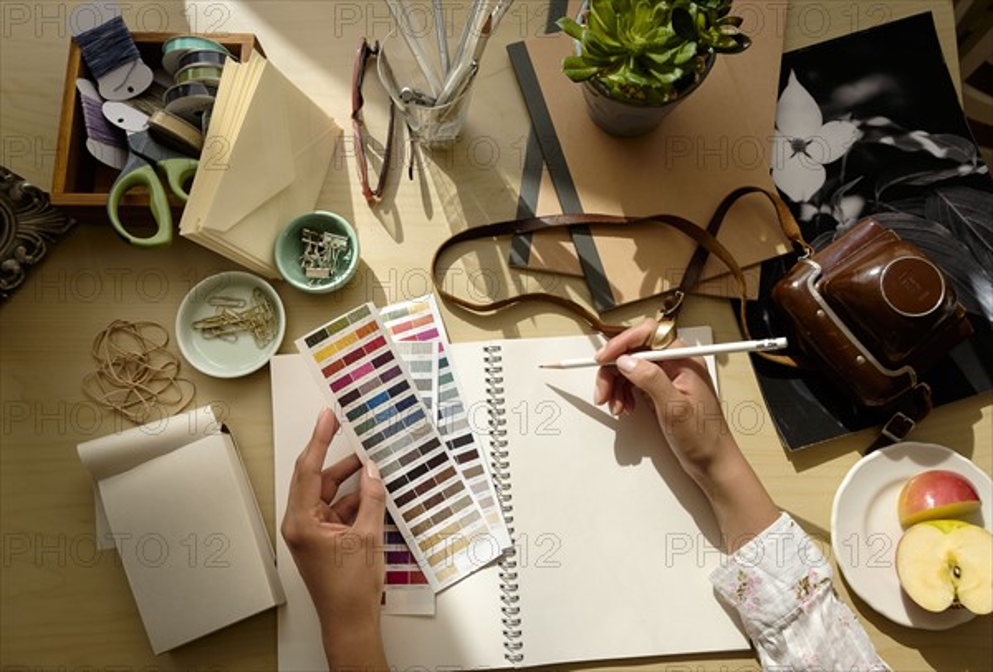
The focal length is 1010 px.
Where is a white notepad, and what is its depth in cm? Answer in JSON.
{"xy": [563, 528], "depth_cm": 76.3}
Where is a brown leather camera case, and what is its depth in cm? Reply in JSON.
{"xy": [871, 313], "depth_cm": 71.5}
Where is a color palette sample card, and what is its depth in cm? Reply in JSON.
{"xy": [399, 446], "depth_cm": 75.5}
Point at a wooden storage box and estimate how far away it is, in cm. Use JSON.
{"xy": [88, 171], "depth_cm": 76.0}
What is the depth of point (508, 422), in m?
0.774
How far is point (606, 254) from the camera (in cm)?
78.8
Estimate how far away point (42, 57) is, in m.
0.799
